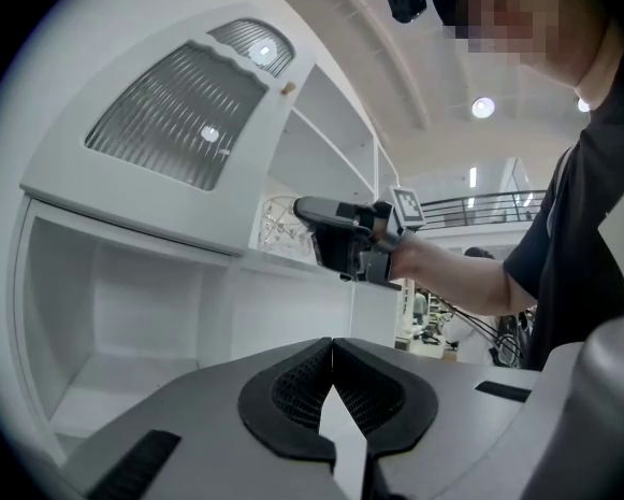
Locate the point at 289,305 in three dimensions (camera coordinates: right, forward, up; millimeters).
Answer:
(-81, 551, -196)

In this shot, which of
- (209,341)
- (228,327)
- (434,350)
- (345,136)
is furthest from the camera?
(434,350)

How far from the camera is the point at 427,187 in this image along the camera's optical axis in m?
3.948

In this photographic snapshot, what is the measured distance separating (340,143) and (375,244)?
0.664 meters

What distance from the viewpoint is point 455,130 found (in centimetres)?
291.1

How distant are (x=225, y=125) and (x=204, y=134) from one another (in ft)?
0.116

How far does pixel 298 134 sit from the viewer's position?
1.150 feet

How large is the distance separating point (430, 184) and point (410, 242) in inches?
209.58

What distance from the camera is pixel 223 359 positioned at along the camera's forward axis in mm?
175

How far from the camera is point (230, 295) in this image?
0.196m

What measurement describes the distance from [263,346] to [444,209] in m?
4.548

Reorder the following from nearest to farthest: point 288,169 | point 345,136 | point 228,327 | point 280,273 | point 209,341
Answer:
point 228,327 < point 209,341 < point 288,169 < point 280,273 < point 345,136

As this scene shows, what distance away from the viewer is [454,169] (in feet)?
11.283

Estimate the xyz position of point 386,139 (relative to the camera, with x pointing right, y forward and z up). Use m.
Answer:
(2.245, 4.287, 3.530)

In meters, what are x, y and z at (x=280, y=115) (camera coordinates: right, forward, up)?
(-0.061, 0.251, 0.244)

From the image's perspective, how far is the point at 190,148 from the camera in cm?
16.1

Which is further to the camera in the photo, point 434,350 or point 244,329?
point 434,350

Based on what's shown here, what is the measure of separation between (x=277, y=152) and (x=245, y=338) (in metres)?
0.534

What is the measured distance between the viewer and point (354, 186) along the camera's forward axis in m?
0.515

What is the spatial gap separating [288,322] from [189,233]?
0.471 m

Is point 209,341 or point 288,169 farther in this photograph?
point 288,169

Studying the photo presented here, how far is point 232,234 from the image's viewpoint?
0.625 feet

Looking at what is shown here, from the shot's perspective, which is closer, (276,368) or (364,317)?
(276,368)
